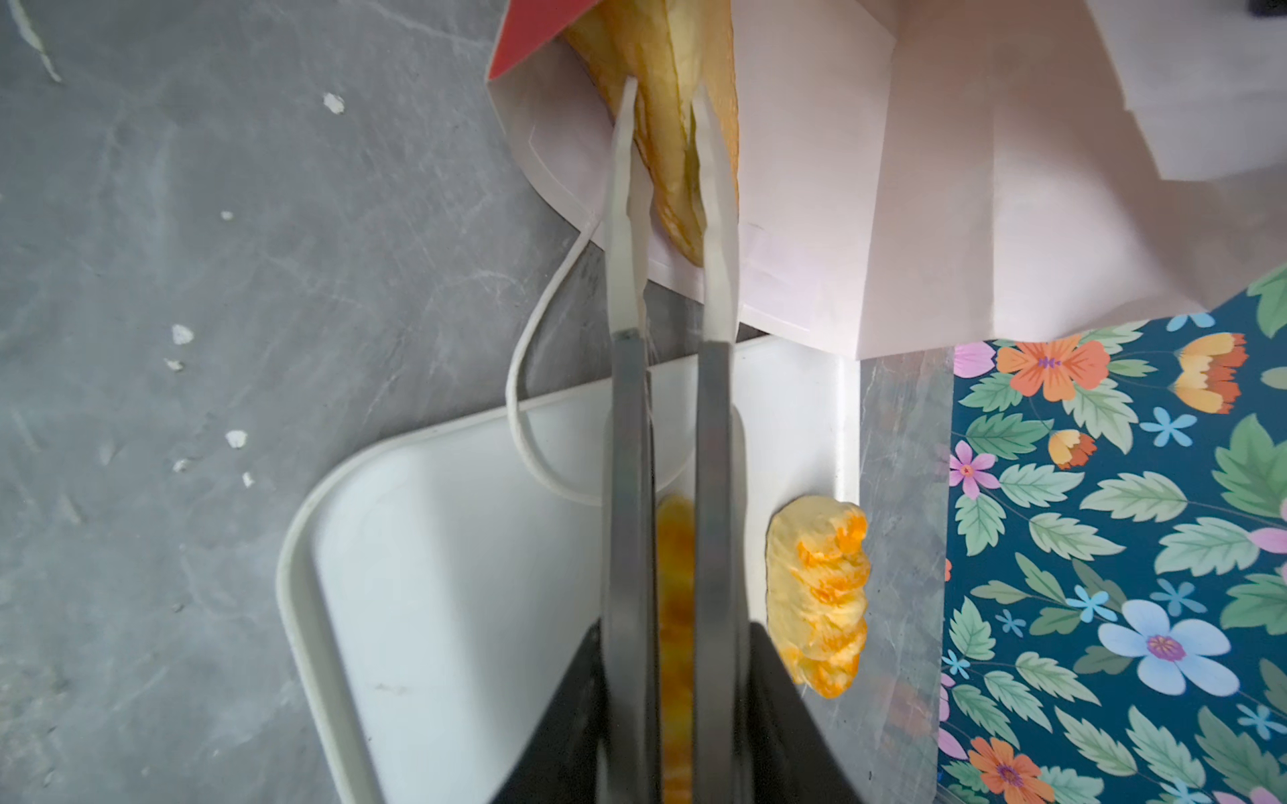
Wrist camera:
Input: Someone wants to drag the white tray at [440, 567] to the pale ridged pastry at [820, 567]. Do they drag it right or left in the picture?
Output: right
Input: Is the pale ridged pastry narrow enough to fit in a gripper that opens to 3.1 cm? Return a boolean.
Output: false
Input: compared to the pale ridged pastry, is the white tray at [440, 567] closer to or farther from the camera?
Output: closer
